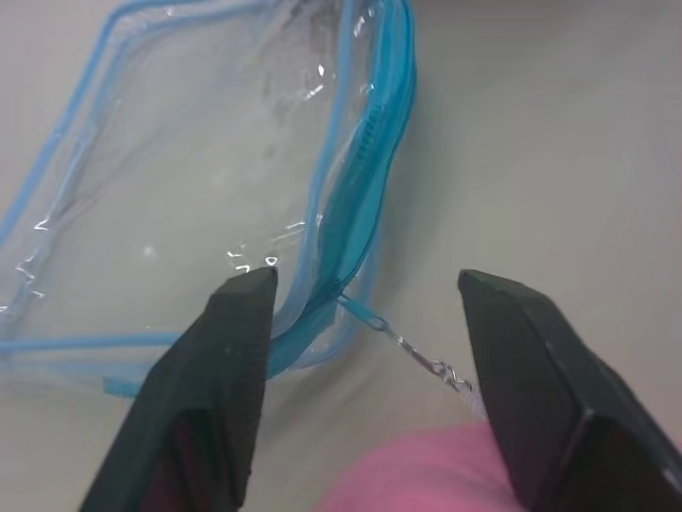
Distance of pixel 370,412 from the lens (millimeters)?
about 131 millimeters
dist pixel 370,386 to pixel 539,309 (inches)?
about 3.0 inches
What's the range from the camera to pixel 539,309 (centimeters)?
about 7.2 centimeters
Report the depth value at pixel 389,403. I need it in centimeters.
about 13.0 centimeters
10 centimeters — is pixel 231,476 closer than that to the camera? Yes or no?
yes
